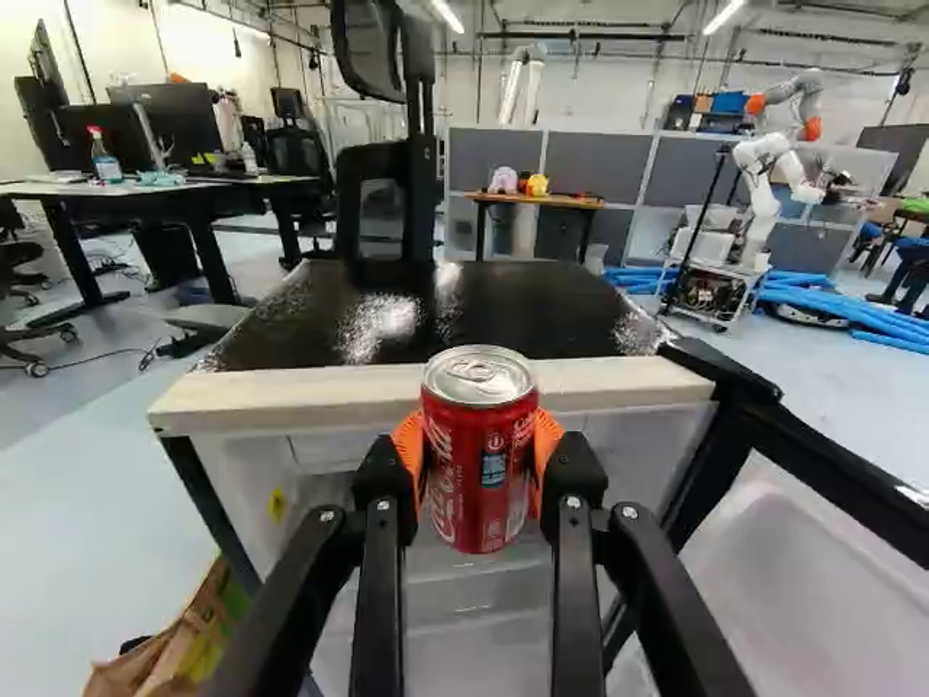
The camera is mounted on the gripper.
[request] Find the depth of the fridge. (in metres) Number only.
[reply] 0.542
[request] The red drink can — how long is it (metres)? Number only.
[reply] 0.110
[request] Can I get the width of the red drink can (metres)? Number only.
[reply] 0.043
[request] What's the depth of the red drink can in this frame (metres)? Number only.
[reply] 0.154
